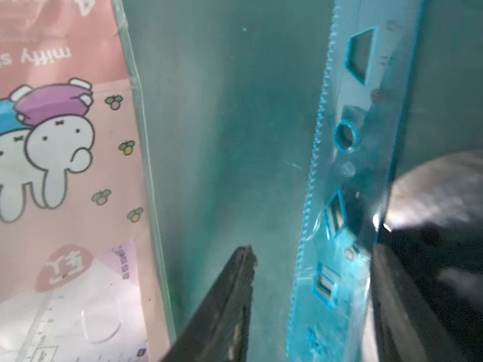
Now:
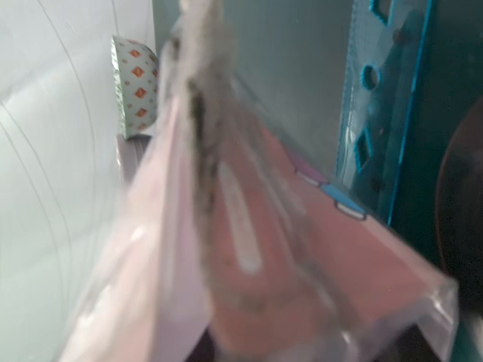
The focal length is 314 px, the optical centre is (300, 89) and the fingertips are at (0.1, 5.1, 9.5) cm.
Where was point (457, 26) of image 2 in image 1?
[425, 98]
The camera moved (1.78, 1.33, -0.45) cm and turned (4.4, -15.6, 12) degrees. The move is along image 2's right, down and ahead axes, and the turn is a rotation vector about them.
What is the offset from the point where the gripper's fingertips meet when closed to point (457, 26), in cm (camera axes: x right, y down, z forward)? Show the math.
In image 1: (425, 98)
Lens distortion: small
With the camera's turn undone = (425, 98) rotated by (-4.4, 15.6, -12) degrees = (541, 85)
Shift in x = 541 − 457 = 84 px
Pixels from centre = 541 − 300 = 241 px
Depth = (focal length × move right − pixels from centre × move ahead) ÷ shift = (314 × 1.78 − 241 × (-0.45)) ÷ 84 = (558.92 − (-108.45)) ÷ 84 = 667.37 ÷ 84 = 7.9 cm
Right of the camera = (x − centre x) × depth ÷ focal length = (457 − 300) × 7.9 ÷ 314 = 3.9 cm
Down from the camera = (y − centre y) × depth ÷ focal length = (26 − 89) × 7.9 ÷ 314 = -1.6 cm
From the fingertips = (right, down, depth) − fingertips = (3.9, -1.6, 7.9) − (0.1, 5.1, 9.5) = (3.8, -6.7, -1.6) cm
If I closed now, would that point be between the fingertips? no
